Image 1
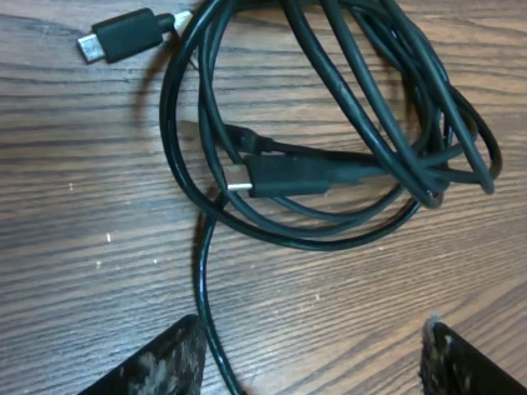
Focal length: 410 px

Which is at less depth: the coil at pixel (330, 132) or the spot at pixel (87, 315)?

spot at pixel (87, 315)

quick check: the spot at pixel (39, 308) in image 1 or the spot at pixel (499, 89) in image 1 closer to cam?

spot at pixel (39, 308) in image 1

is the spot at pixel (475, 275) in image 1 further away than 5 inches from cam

yes

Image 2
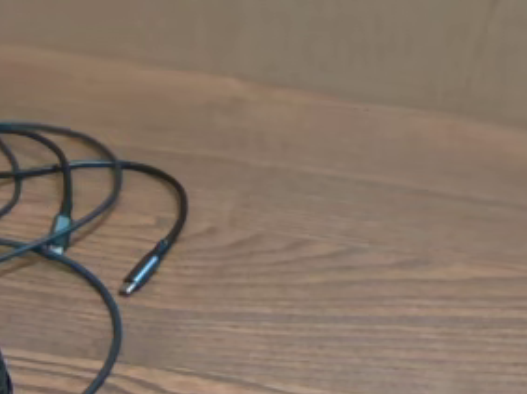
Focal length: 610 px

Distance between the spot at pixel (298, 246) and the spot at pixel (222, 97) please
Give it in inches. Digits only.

9

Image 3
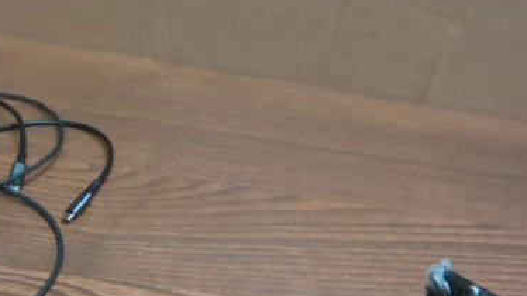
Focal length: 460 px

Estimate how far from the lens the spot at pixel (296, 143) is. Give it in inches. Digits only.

20

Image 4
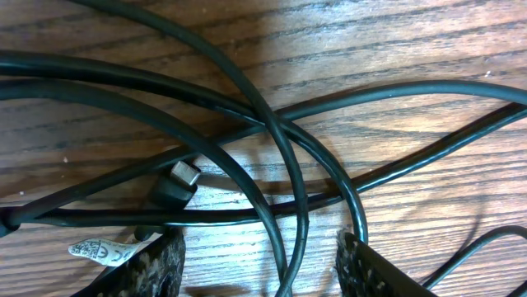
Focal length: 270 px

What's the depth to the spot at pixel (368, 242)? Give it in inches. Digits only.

5

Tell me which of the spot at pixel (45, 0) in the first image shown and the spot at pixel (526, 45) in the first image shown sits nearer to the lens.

spot at pixel (45, 0) in the first image shown

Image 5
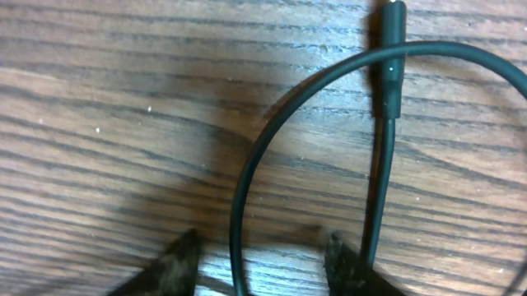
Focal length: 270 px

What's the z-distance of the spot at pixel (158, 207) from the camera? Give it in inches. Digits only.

4

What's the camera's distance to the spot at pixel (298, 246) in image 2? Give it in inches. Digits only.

16

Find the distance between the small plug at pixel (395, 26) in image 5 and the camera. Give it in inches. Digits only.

3

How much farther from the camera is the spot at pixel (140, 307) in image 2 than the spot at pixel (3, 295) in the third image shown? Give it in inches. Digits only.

3

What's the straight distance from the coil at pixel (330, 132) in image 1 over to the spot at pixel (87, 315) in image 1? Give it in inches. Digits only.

5

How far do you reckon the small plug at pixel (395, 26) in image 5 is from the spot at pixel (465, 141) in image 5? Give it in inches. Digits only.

2

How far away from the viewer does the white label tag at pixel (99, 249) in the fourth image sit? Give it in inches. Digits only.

3

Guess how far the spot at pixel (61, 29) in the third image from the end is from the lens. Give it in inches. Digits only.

22

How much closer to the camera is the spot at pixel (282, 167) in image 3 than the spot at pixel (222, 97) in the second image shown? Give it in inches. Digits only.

5

